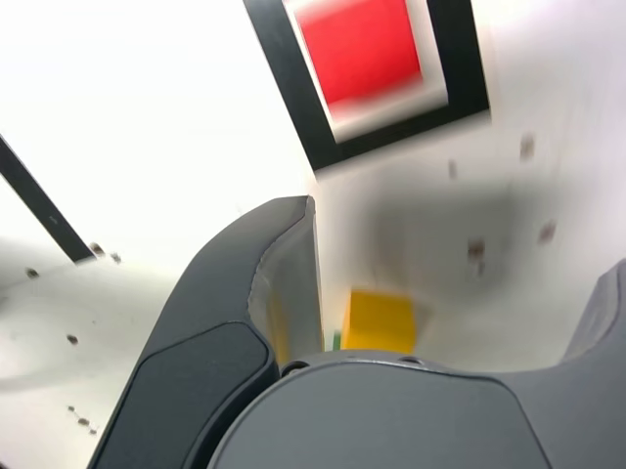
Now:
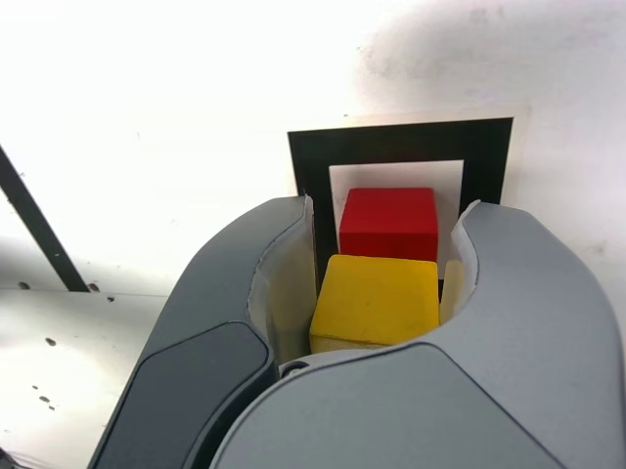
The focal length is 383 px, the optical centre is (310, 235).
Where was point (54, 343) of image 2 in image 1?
[76, 340]
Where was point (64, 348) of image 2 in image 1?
[86, 343]
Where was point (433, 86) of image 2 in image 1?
out of view
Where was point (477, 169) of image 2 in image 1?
out of view
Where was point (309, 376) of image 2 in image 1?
on the gripper
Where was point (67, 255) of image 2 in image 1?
[65, 220]
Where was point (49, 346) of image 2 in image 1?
[72, 346]
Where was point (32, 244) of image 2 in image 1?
[28, 215]
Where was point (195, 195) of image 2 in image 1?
[164, 89]
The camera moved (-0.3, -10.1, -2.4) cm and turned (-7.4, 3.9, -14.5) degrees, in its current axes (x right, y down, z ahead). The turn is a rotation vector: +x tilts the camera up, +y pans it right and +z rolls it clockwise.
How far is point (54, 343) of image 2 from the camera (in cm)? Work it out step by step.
Same point in image 1: (76, 340)
Lens distortion: small
Corrected for the turn = (76, 340) rotated by (7.4, -3.9, 14.5) degrees = (30, 226)
Parallax in y = 226 - 343 = -117 px
Pixels from centre = 226 - 235 = -9 px
Depth = (focal length * move down - pixels from centre * move ahead) / parallax = (383 * (-10.1) - (-9) * (-2.4)) / (-117) = (-3868.3 - 21.6) / (-117) = -3889.9 / (-117) = 33.2 cm
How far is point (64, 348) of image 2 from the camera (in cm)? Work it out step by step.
Same point in image 1: (86, 343)
Lens distortion: small
Corrected for the turn = (86, 343) rotated by (7.4, -3.9, 14.5) degrees = (40, 232)
Parallax in y = 232 - 348 = -116 px
Pixels from centre = 232 - 235 = -3 px
Depth = (focal length * move down - pixels from centre * move ahead) / parallax = (383 * (-10.1) - (-3) * (-2.4)) / (-116) = (-3868.3 - 7.2) / (-116) = -3875.5 / (-116) = 33.4 cm
